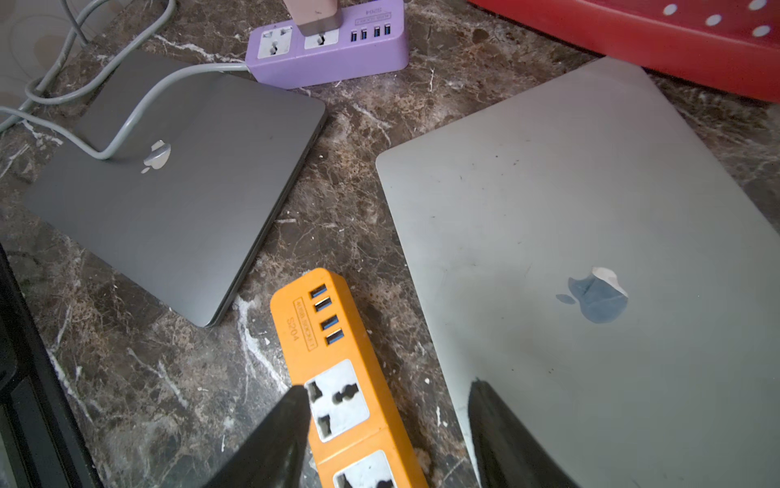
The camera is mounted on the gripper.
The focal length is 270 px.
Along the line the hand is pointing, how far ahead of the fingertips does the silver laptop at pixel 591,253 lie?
3.7 in
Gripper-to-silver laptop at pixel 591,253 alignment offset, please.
5.1 in to the right, 0.1 in up
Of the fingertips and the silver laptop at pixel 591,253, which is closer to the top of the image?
The silver laptop at pixel 591,253
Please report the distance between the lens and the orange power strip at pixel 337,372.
6.7 in
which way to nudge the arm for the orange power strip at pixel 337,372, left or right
Left
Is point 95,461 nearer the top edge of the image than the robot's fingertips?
No
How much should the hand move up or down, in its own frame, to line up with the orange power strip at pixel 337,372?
2.2 in down
